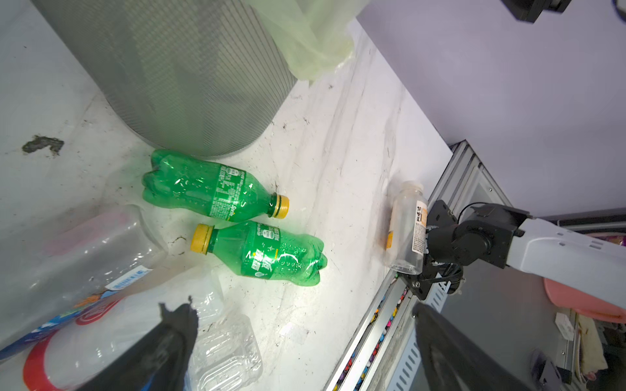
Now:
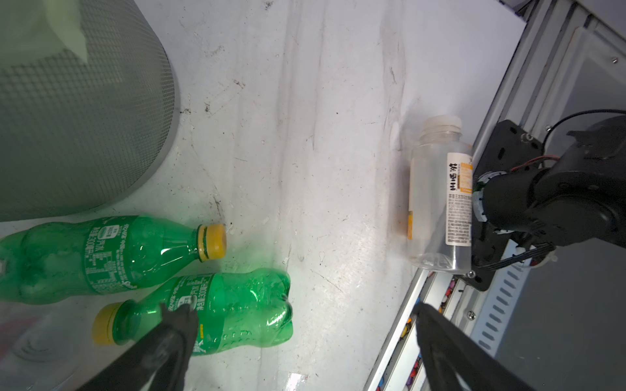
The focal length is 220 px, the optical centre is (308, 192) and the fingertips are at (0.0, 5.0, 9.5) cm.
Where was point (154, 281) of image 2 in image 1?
[239, 217]
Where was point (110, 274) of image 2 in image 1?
[229, 197]
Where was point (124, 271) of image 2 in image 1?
[238, 198]
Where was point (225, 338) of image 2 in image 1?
[280, 269]
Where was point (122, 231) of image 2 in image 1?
[241, 174]
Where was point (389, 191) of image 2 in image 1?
[377, 218]
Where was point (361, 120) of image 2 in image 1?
[369, 169]
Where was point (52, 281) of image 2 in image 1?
[190, 187]
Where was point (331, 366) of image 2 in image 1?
[326, 328]
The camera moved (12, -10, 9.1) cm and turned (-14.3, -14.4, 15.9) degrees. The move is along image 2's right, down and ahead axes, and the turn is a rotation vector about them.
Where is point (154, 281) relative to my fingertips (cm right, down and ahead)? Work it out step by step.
Same point in image 1: (239, 217)
Lens distortion: small
With the camera's turn undone = (239, 217) rotated by (14.3, 14.4, -15.9) degrees = (298, 172)
Shift in x = 298 - 154 = 144 px
Pixels from centre = 298 - 308 = -10 px
Depth = (focal length × move right - pixels from centre × move ahead) / shift = (220 × 12 - (-10) × 9.1) / 144 = (2640 - (-91)) / 144 = 2731 / 144 = 19.0 cm
Right of the camera ≈ -13.3 cm
Down from the camera ≈ 7.2 cm
From the fingertips = (right, down, depth) - fingertips = (-13.3, 7.2, 19.0) - (0.0, 5.0, 9.5) = (-13.3, 2.2, 9.5) cm
Between the fingers? no
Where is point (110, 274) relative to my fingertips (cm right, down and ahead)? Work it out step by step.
Same point in image 1: (229, 197)
Lens distortion: small
With the camera's turn undone = (229, 197) rotated by (14.3, 14.4, -15.9) degrees = (283, 156)
Shift in x = 283 - 110 = 173 px
Pixels from centre = 283 - 308 = -25 px
Depth = (focal length × move right - pixels from centre × move ahead) / shift = (220 × 12 - (-25) × 9.1) / 173 = (2640 - (-227.5)) / 173 = 2867.5 / 173 = 16.6 cm
Right of the camera ≈ -14.9 cm
Down from the camera ≈ 5.8 cm
From the fingertips = (right, down, depth) - fingertips = (-14.9, 5.8, 16.6) - (0.0, 5.0, 9.5) = (-14.9, 0.8, 7.1) cm
Between the fingers? no
